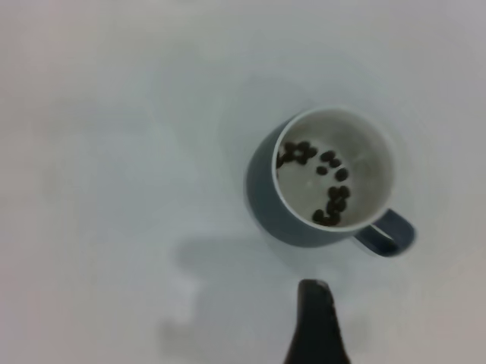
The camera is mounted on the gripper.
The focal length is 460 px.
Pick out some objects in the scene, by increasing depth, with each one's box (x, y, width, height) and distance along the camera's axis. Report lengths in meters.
1. gray mug: [246, 108, 169, 148]; 0.307 m
2. brown coffee bean: [339, 186, 12, 13]; 0.330 m
3. brown coffee bean: [335, 168, 14, 14]; 0.330 m
4. brown coffee bean: [284, 142, 13, 10]; 0.331 m
5. brown coffee bean: [336, 199, 11, 13]; 0.331 m
6. brown coffee bean: [330, 213, 11, 13]; 0.333 m
7. brown coffee bean: [320, 150, 16, 12]; 0.333 m
8. brown coffee bean: [297, 141, 13, 11]; 0.335 m
9. brown coffee bean: [326, 200, 12, 15]; 0.338 m
10. brown coffee bean: [328, 187, 11, 13]; 0.338 m
11. brown coffee bean: [305, 147, 12, 11]; 0.339 m
12. brown coffee bean: [312, 209, 12, 14]; 0.340 m
13. brown coffee bean: [282, 152, 13, 10]; 0.343 m
14. brown coffee bean: [316, 166, 11, 9]; 0.344 m
15. brown coffee bean: [295, 155, 13, 10]; 0.344 m

